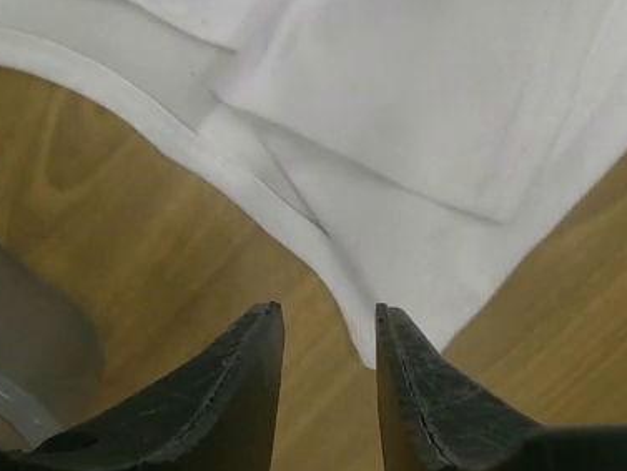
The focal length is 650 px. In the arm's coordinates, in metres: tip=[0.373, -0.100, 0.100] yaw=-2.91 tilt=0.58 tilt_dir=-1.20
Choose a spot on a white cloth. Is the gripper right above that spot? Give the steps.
White cloth: pixel (459, 20)
Going straight down, the gripper lands at: (357, 217)
Offset right in the image ≈ 0.032 m
Offset up in the image ≈ 0.066 m
Image right, in the arm's axes = (cos(yaw), sin(yaw)) = (cos(-2.91), sin(-2.91)) = (-0.973, -0.230)
Image up, in the arm's axes = (-sin(yaw), cos(yaw)) = (0.230, -0.973)
Move = offset right × image right + offset up × image up = 0.032 × (-0.973, -0.230) + 0.066 × (0.230, -0.973) = (-0.016, -0.072) m
Target = tip + move = (0.373, -0.100) + (-0.016, -0.072) = (0.357, -0.172) m
Distance to move = √((-0.016)² + (-0.072)²) = 0.074 m
Lined up (within 0.02 m)? 0.074 ≥ 0.02, so no
